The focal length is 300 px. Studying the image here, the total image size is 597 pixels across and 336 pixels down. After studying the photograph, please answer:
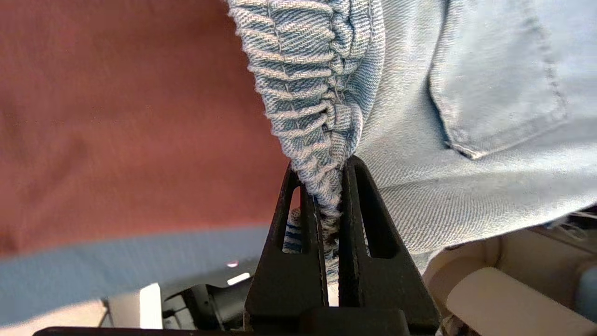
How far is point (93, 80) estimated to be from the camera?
0.509 ft

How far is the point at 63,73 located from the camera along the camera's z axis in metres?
0.149

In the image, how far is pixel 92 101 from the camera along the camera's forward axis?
0.159 metres

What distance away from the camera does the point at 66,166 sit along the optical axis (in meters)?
0.164

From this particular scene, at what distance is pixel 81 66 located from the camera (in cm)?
15.1
